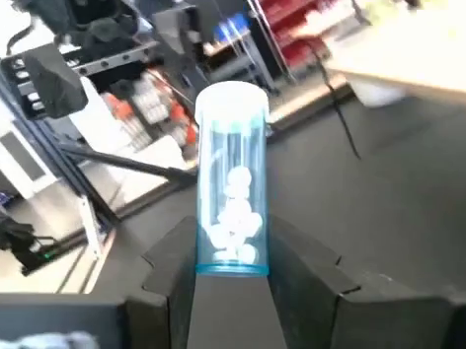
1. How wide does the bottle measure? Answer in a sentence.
The width across the bottle works out to 0.9 in.
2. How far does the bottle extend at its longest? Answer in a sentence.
Judging from the image, the bottle is about 2.6 in long.
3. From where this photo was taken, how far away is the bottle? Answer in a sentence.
The photo places the bottle at a depth of 4.4 in.
